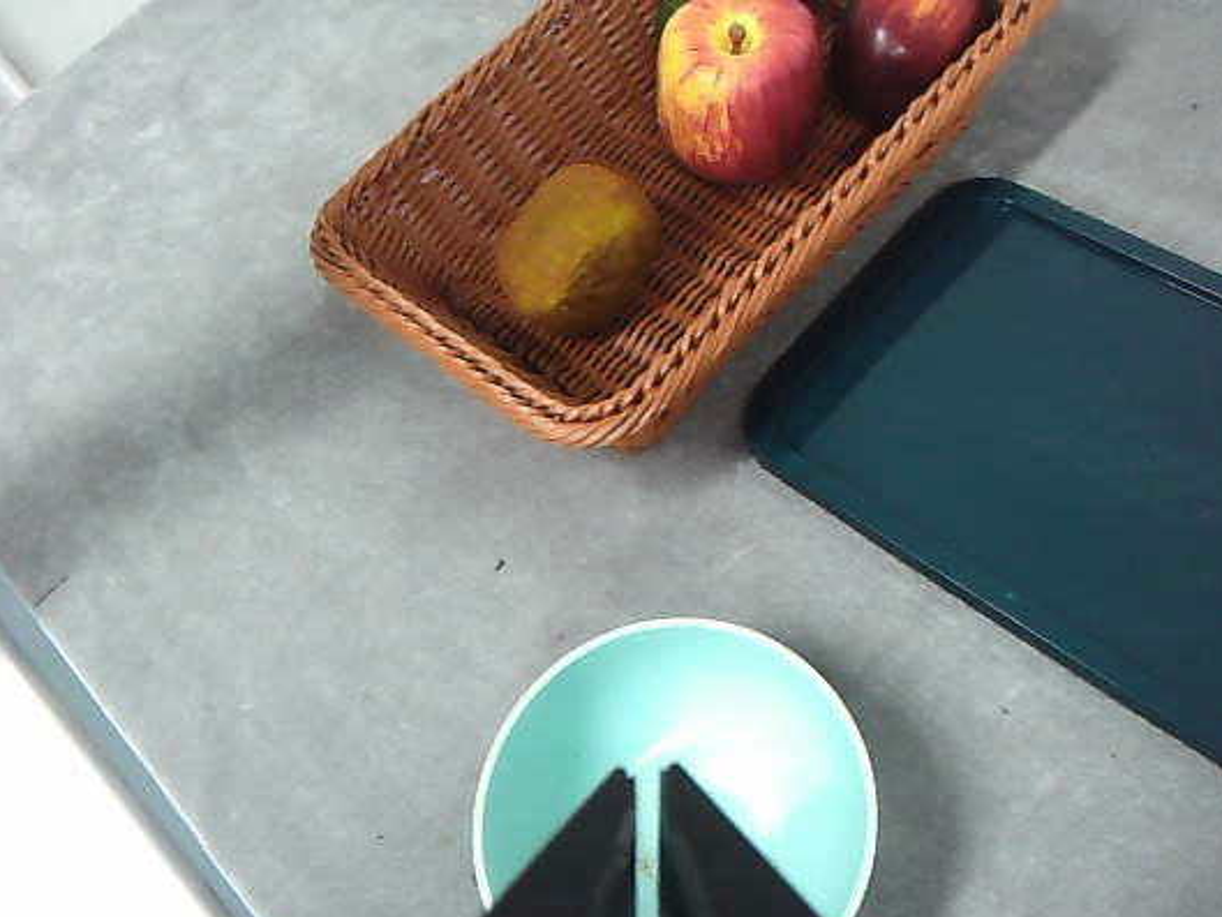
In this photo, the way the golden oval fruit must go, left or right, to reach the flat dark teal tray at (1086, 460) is right.
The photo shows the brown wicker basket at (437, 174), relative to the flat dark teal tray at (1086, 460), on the left.
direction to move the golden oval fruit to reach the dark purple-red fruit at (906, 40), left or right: right
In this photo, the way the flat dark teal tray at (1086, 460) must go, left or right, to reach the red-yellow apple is left.
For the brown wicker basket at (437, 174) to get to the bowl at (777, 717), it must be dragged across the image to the right.
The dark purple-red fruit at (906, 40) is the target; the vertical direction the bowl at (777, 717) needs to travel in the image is up.
